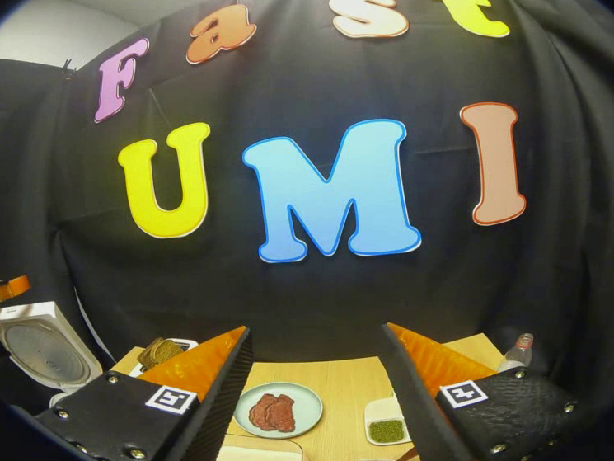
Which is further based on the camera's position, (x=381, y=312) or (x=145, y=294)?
(x=145, y=294)

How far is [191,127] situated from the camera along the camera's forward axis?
21.66 inches

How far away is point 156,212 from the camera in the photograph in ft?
1.977

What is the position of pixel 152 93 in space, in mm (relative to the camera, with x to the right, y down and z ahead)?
(-430, -419, 539)

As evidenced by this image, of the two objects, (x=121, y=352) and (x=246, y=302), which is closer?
(x=246, y=302)

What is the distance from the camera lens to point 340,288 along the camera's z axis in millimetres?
582

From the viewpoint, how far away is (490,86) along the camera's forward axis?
41.7 centimetres

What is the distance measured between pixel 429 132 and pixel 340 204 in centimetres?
26.1

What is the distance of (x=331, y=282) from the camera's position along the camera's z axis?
1.909ft

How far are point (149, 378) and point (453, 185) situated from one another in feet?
1.916

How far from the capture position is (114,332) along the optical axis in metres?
0.734

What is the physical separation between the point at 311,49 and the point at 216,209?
0.487 meters

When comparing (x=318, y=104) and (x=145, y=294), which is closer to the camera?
(x=318, y=104)

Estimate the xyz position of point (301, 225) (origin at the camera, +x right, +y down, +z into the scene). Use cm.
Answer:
(-1.2, -1.2, 56.4)

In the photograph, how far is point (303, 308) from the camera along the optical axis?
0.609 meters

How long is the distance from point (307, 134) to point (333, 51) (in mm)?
247

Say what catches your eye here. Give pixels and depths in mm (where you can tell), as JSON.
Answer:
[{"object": "bottle", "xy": [521, 350]}, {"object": "wooden table", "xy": [350, 387], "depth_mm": 529}, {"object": "tray", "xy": [190, 345]}]

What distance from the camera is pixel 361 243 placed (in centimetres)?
54.7
